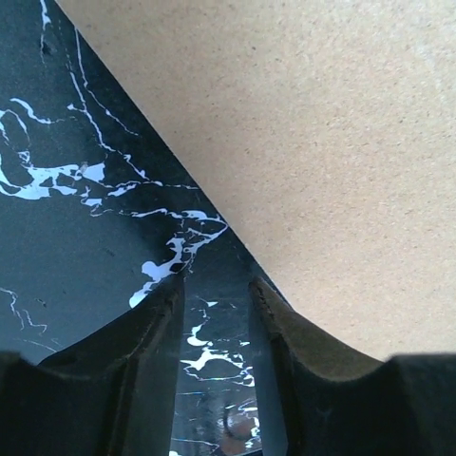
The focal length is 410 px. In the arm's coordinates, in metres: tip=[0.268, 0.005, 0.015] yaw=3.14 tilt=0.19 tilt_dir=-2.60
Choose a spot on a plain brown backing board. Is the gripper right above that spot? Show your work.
Plain brown backing board: at (397, 133)
Spot straight below the gripper: (213, 278)
Error right in the image: about 0.050 m
Error up in the image: about 0.059 m
Image right, in the arm's axes = (cos(yaw), sin(yaw)) = (cos(3.14), sin(3.14)) = (-1.000, 0.002)
Image up, in the arm's axes = (-sin(yaw), cos(yaw)) = (-0.002, -1.000)
Move = error right * image right + error up * image up = 0.050 * (-1.000, 0.002) + 0.059 * (-0.002, -1.000) = (-0.050, -0.059) m
Target = tip + move = (0.268, 0.005) + (-0.050, -0.059) = (0.218, -0.054) m
Distance to move = sqrt((-0.050)^2 + (-0.059)^2) = 0.077 m
Lined up (within 0.02 m)? 0.077 >= 0.02, so no
